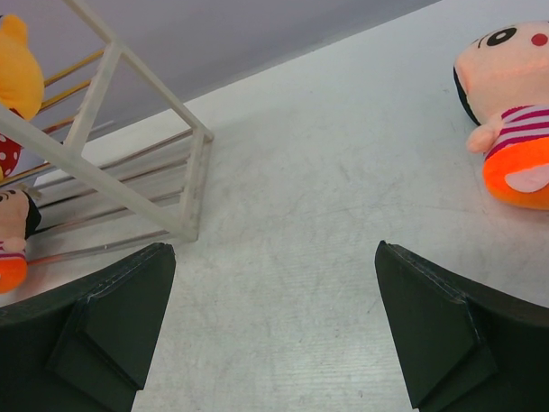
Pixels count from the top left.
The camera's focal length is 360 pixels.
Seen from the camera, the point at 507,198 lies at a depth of 0.28 m.
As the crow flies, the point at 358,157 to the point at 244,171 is 0.16 m.
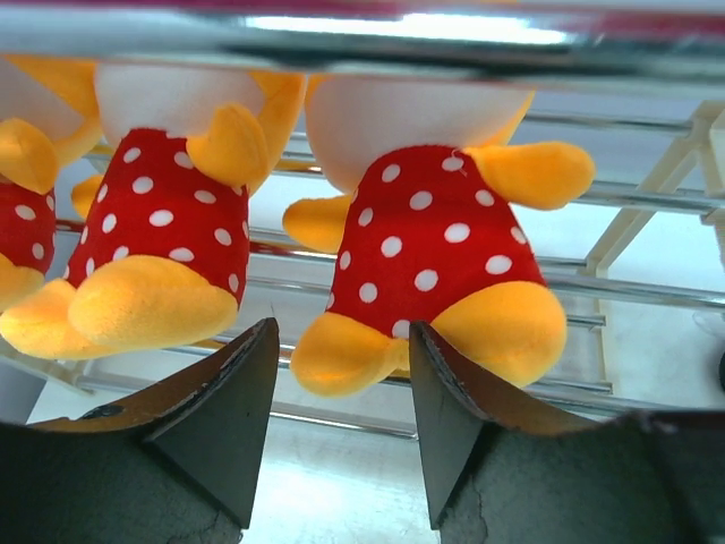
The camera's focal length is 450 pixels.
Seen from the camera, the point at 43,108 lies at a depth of 0.20 m.
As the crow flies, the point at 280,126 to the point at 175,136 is 0.05 m.
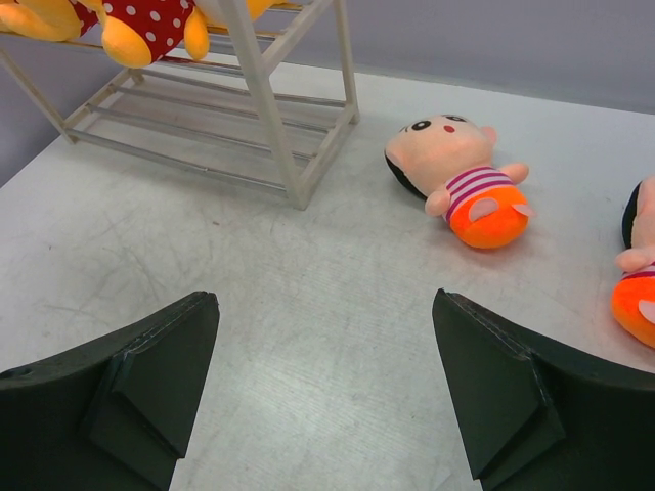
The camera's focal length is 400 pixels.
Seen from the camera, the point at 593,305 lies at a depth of 0.39 m.
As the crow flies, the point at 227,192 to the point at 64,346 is 0.26 m.
